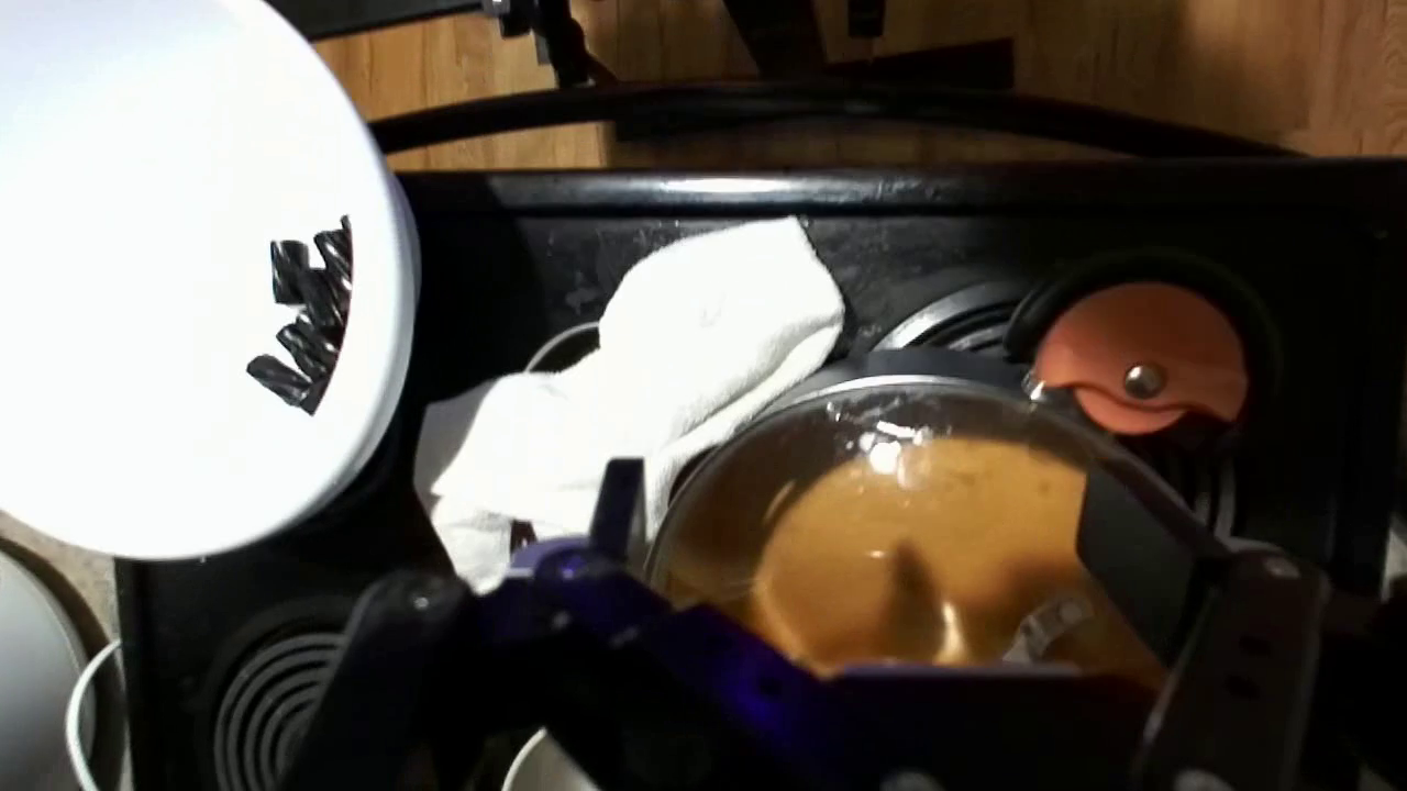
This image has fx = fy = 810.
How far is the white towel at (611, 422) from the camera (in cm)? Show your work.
Real size: about 25.8 cm
Endpoints: (442, 540), (828, 273)
Size in the image = sqrt((828 - 442)^2 + (540 - 273)^2) = 469 px
Distance from the camera = focal length * real size / size in the image = 810 * 25.8 / 469 = 44.6 cm
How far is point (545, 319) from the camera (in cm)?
47.3
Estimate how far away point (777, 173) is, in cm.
44.2
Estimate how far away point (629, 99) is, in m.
0.52
